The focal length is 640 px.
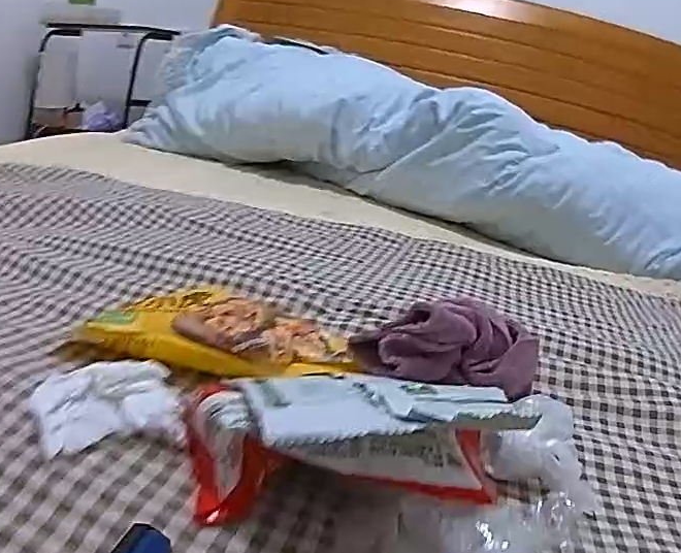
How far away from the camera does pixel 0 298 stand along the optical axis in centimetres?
44.5

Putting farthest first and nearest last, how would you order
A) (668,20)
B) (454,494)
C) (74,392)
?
(668,20), (74,392), (454,494)

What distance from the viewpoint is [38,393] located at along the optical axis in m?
0.273

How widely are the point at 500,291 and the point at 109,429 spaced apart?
0.495 metres

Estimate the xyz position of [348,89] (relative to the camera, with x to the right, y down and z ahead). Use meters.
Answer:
(0.008, -0.360, 1.189)

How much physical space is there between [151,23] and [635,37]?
5.531ft

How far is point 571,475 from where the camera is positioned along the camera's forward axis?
12.08 inches

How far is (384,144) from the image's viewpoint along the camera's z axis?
1.098 m

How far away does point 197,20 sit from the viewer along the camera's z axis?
84.48 inches

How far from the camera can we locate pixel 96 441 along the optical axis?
10.42 inches

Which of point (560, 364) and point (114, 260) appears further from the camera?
point (114, 260)

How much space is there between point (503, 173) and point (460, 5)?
1.223 m

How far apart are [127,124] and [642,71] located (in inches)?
63.87

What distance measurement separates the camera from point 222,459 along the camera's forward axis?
247 mm

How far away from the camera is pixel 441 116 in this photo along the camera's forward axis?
1019 mm

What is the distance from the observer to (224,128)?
1.270 metres

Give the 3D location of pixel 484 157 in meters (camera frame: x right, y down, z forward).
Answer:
(0.216, -0.186, 0.949)

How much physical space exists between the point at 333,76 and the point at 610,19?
3.865 ft

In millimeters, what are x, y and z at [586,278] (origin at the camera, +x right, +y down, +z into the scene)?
(335, -2, 826)

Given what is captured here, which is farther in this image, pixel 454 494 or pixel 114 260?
pixel 114 260

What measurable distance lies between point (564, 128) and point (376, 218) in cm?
117.0

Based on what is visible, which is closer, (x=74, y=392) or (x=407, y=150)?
(x=74, y=392)

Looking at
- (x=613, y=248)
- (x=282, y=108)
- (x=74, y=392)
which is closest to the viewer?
(x=74, y=392)
